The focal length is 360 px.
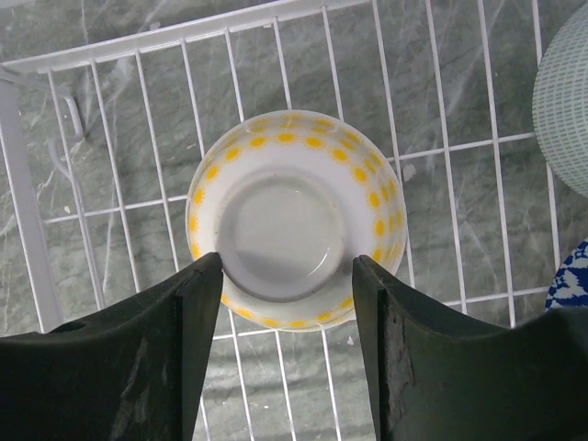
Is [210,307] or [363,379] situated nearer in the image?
[210,307]

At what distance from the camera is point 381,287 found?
0.10 metres

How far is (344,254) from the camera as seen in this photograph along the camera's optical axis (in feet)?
0.47

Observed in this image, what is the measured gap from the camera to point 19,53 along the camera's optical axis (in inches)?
9.82

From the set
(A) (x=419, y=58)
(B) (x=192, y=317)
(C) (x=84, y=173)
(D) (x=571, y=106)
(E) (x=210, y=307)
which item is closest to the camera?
(B) (x=192, y=317)

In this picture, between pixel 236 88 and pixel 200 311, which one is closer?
pixel 200 311

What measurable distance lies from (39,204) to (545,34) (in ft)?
1.18

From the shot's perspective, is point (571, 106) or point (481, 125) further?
point (481, 125)

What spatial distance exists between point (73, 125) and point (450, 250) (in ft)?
0.90

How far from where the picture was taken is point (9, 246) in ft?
0.87

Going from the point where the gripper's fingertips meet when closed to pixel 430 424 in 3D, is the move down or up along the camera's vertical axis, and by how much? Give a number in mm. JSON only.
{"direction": "down", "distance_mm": 23}

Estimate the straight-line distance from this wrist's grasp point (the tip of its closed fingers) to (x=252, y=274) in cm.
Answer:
1.8

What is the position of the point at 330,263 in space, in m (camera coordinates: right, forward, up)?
(0.012, 0.143, -0.018)

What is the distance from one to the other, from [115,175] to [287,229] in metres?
0.17

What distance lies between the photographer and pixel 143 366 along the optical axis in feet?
0.25

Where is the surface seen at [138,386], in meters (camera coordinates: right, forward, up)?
(-0.033, 0.073, -0.034)

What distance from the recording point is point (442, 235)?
0.24m

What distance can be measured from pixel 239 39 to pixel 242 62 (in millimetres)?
15

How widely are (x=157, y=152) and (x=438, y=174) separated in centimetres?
18.7

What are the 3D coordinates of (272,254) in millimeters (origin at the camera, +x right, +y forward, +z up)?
(-11, 145, -14)

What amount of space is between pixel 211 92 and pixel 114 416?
215mm

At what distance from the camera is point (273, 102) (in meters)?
0.24

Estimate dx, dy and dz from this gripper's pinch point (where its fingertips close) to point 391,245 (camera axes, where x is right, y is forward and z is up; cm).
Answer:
(4.2, 0.4, 0.5)

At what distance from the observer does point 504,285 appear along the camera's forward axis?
24.2 centimetres

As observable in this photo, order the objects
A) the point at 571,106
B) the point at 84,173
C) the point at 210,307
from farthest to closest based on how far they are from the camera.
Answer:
1. the point at 84,173
2. the point at 571,106
3. the point at 210,307

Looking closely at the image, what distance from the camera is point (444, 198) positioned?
239mm

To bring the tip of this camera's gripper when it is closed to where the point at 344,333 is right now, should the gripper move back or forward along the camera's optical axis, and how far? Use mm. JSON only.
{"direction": "forward", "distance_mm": 103}
